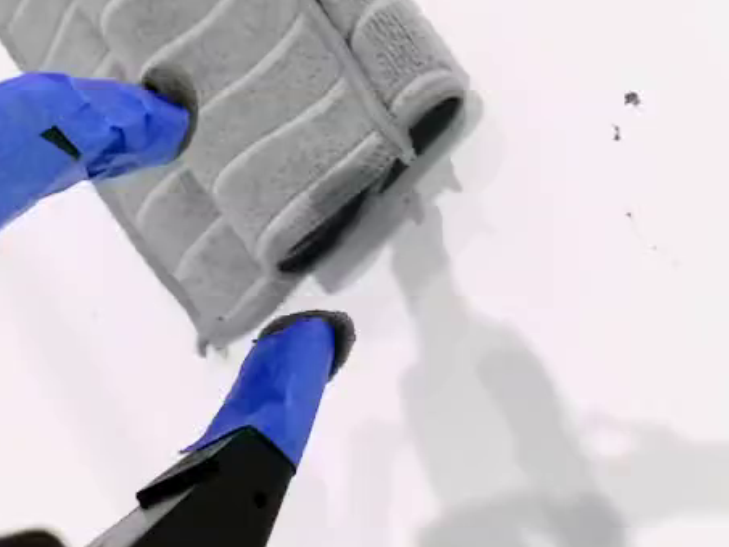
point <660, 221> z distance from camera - 7 in
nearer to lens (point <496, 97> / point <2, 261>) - point <496, 97>
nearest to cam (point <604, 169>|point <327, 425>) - point <604, 169>
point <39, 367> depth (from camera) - 12 in
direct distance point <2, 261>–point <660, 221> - 11 in
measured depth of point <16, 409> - 13 in
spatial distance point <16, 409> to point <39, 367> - 1 in
